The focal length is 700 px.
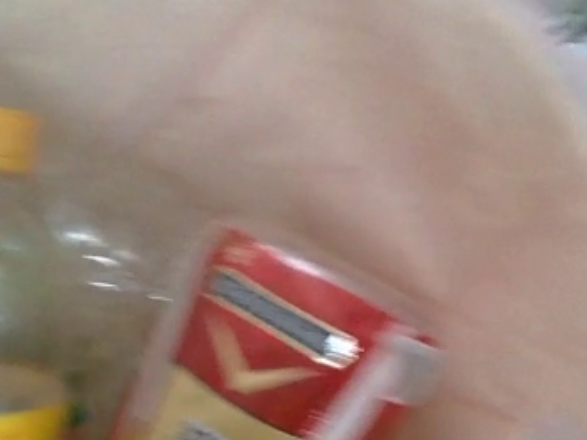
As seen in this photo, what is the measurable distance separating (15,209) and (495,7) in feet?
0.48

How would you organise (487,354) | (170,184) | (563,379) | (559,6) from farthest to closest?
(559,6) → (170,184) → (487,354) → (563,379)

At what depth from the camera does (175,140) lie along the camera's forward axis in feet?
0.84

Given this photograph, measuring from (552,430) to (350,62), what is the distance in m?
0.11

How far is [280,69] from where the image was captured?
0.684 ft

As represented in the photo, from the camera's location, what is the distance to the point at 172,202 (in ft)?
0.89

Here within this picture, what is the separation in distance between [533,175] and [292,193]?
10.3 cm

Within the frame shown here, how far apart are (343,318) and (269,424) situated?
1.19 inches

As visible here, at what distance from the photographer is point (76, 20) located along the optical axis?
0.21m

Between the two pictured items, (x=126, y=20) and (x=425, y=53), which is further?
(x=126, y=20)

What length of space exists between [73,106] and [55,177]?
1.05 inches

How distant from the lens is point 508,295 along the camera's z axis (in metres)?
0.17

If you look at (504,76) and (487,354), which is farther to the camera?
(487,354)

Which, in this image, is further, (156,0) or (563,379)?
(156,0)

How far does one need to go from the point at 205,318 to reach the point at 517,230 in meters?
0.08

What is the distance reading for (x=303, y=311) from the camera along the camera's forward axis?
0.529 ft

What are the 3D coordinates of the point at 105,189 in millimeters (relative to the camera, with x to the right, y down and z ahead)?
(-68, -10, 260)

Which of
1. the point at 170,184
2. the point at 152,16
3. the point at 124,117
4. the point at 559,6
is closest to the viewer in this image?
the point at 152,16

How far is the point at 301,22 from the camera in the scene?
192mm

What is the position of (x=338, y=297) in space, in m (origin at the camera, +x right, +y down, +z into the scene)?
(0.011, 0.018, 0.161)

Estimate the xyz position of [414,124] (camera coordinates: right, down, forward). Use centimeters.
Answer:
(3.3, -2.5, 18.7)

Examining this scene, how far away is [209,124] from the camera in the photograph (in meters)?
0.24

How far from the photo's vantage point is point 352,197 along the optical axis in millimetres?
224
